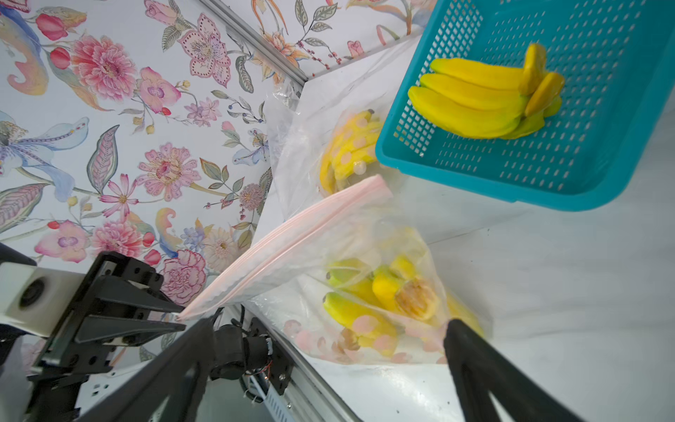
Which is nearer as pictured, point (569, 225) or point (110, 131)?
point (569, 225)

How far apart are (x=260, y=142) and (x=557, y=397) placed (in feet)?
2.847

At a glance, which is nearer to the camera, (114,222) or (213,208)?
(114,222)

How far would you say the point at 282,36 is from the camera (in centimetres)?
71.2

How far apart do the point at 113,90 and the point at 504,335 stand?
0.892 metres

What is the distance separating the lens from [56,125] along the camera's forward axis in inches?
20.41

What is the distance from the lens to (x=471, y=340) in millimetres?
81

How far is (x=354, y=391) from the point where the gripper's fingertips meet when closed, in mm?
391

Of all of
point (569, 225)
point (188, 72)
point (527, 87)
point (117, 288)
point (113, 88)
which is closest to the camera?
point (117, 288)

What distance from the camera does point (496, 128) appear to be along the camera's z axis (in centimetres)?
28.7

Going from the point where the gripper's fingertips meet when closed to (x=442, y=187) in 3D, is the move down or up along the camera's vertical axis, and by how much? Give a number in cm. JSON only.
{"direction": "up", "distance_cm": 7.4}

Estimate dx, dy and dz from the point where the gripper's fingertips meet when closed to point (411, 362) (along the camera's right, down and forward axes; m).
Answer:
(0.110, 0.151, 0.224)

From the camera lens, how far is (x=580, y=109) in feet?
0.966

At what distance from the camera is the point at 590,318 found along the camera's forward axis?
245 mm

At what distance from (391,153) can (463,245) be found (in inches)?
6.59

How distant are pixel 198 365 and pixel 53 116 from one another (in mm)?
737

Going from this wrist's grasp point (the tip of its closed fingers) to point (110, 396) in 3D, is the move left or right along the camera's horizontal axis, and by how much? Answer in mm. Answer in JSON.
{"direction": "left", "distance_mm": 57}

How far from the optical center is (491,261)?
317mm

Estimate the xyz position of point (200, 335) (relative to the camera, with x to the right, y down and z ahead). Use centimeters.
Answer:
(-4.8, 4.6, 8.8)

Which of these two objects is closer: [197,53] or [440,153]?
[440,153]

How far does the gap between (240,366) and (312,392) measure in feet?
0.535

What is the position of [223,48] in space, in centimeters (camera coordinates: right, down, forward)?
(-33.0, -44.6, 73.3)

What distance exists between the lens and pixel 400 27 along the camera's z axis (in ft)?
1.836

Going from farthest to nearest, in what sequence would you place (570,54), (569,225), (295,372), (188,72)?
(188,72)
(295,372)
(570,54)
(569,225)

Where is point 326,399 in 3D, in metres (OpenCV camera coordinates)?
(-0.006, 0.336, 0.432)

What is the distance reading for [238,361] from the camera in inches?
19.46

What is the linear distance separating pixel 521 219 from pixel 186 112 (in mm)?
817
